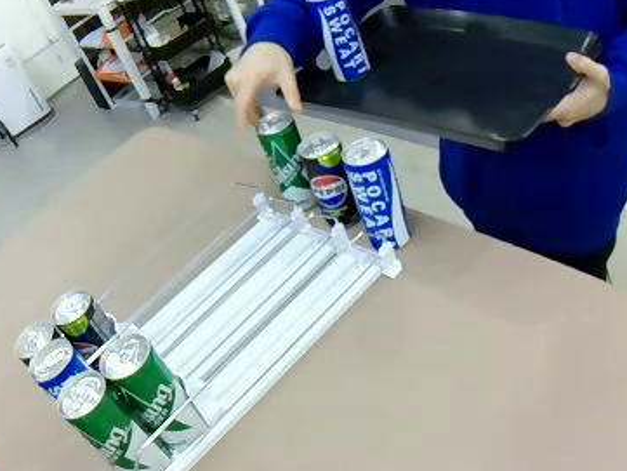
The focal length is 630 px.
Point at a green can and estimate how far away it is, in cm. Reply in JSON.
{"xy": [277, 132], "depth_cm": 75.4}
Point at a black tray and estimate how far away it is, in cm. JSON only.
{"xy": [466, 77], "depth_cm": 72.7}
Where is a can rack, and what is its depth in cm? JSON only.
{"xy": [254, 301], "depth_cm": 74.7}
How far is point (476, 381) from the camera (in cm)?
58.1
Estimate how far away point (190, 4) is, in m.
3.079
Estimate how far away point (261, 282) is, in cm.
76.3
